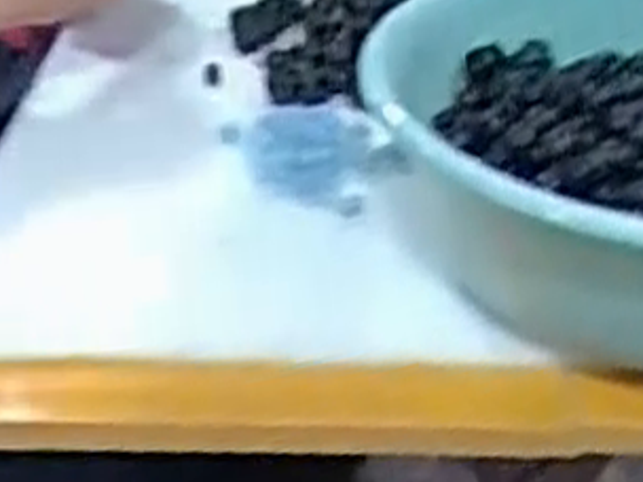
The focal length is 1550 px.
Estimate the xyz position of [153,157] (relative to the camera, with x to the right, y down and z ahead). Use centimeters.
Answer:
(-10.8, -5.4, 100.9)

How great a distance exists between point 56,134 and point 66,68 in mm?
52

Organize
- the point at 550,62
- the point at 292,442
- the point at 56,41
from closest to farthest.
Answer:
the point at 292,442 < the point at 550,62 < the point at 56,41

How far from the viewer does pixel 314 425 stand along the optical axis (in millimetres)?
660

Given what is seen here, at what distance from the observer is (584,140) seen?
0.745m

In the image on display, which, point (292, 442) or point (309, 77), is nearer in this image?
point (292, 442)

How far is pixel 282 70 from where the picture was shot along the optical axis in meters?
1.021

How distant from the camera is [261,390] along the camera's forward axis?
0.662m

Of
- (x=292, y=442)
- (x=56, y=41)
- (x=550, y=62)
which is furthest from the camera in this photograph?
(x=56, y=41)

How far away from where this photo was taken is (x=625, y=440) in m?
0.660

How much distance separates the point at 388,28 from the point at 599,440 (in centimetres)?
26.2

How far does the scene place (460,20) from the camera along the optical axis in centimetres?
82.2

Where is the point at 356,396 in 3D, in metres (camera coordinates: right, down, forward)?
(0.015, 0.067, 0.667)

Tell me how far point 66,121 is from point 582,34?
1.142 ft

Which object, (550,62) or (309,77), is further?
(309,77)

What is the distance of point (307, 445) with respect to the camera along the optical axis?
0.665 m

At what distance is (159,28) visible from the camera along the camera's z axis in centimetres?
109.8

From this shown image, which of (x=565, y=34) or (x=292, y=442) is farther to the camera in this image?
(x=565, y=34)

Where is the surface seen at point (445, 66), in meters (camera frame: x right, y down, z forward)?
(0.069, -0.097, 0.856)

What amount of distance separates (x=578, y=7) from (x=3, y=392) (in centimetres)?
36.0

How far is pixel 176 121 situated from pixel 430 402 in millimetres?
417

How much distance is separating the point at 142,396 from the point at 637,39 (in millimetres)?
330

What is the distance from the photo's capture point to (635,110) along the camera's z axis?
75.0cm
